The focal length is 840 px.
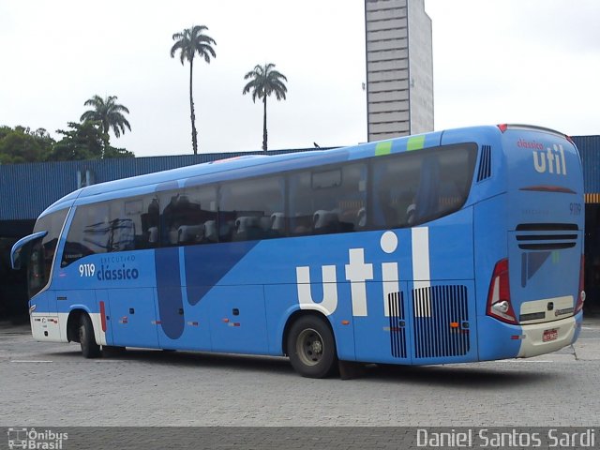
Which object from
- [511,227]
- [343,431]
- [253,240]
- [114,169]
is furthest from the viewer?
[114,169]

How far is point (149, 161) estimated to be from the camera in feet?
102

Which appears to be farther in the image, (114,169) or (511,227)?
(114,169)

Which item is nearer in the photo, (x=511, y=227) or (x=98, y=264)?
(x=511, y=227)

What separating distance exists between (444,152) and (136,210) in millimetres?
7238

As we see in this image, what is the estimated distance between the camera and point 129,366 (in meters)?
16.0

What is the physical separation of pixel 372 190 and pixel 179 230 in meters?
4.59

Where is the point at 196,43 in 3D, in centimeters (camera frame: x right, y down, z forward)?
(-930, -1629, 7525)

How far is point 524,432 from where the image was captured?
801 centimetres

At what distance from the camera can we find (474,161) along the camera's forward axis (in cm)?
1071

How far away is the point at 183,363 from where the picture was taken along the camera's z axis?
53.7ft

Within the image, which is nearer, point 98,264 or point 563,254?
point 563,254

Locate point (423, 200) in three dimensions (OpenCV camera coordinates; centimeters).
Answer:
(165, -33, 1122)

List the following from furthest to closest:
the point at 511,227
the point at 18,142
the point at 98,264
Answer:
1. the point at 18,142
2. the point at 98,264
3. the point at 511,227

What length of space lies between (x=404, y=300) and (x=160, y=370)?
17.9 feet

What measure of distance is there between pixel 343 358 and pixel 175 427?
3.88 metres

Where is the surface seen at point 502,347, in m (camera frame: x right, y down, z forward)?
(2.53, 1.53, 10.48)

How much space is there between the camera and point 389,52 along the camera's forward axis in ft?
209

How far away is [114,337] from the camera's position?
56.0ft

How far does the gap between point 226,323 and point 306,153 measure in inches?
132

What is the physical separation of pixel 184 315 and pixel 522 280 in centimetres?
671

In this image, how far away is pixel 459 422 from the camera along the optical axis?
8648 millimetres

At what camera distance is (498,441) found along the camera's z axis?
7.68m
